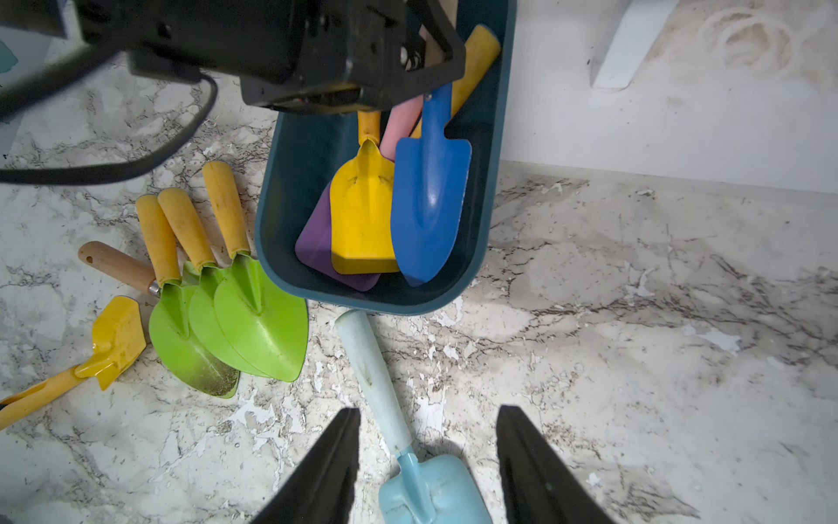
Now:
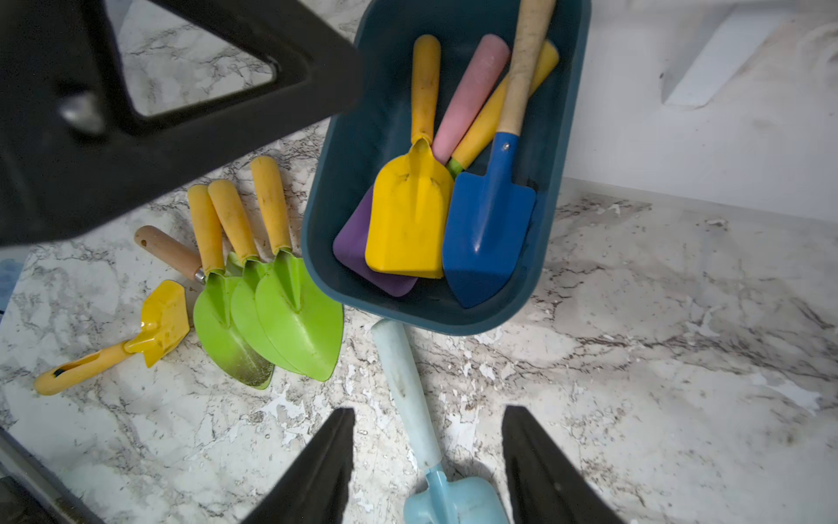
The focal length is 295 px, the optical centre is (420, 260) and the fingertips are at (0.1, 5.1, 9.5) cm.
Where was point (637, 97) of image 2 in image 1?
[568, 82]
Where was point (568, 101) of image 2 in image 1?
[502, 78]
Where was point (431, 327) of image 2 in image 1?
[389, 311]
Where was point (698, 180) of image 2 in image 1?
[626, 155]
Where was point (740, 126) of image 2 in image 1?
[657, 105]
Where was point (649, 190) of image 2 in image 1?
[585, 167]
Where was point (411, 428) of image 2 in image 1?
[380, 416]
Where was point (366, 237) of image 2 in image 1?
[329, 241]
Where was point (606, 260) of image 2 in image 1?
[552, 235]
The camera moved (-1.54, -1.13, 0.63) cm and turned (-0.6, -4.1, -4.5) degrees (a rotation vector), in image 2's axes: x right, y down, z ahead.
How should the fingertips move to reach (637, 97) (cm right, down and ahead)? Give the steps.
Same point in image 1: (568, 82)
Lens distortion: small
With the camera's turn undone = (568, 82) rotated by (0.6, 4.1, 4.5) degrees = (611, 84)
Parallax in x = 611 - 637 = -26 px
Pixels from centre = 611 - 420 = 191 px
Depth = (focal length · move right - pixels from centre · move ahead) / parallax = (295 · (-1.54) - 191 · 0.63) / (-26) = (-454.3 - 120.33) / (-26) = -574.63 / (-26) = 22.1 cm
Right of the camera ≈ 16.3 cm
Down from the camera ≈ -11.4 cm
From the fingertips = (right, down, depth) - fingertips = (16.3, -11.4, 22.1) - (0.1, 5.1, 9.5) = (16.2, -16.5, 12.6) cm
If I closed now, would that point be between the fingertips? no
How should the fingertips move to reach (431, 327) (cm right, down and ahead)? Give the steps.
Same point in image 1: (389, 311)
Lens distortion: small
With the camera's turn undone = (389, 311) rotated by (0.6, 4.1, 4.5) degrees = (406, 306)
Parallax in x = 406 - 431 = -25 px
Pixels from centre = 406 - 420 = -14 px
Depth = (focal length · move right - pixels from centre · move ahead) / parallax = (295 · (-1.54) - (-14) · 0.63) / (-25) = (-454.3 - (-8.82)) / (-25) = -445.48 / (-25) = 17.8 cm
Right of the camera ≈ 0.7 cm
Down from the camera ≈ 3.8 cm
From the fingertips = (right, down, depth) - fingertips = (0.7, 3.8, 17.8) - (0.1, 5.1, 9.5) = (0.6, -1.3, 8.3) cm
If I closed now, would that point be between the fingertips? no
